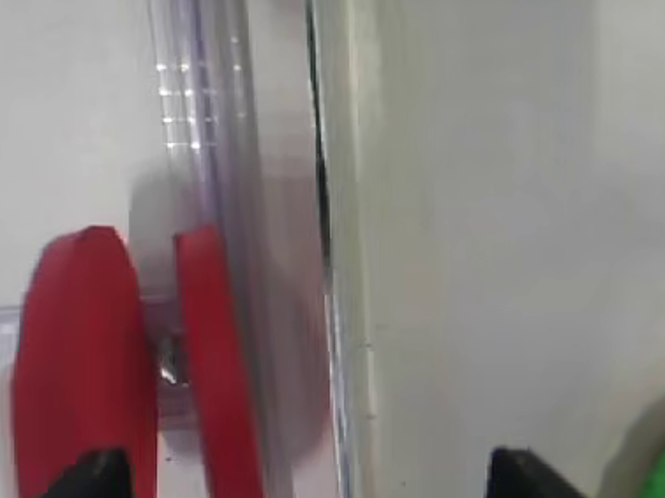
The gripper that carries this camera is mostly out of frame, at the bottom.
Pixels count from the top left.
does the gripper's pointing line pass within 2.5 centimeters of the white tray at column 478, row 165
No.
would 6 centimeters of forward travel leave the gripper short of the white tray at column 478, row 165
Yes.
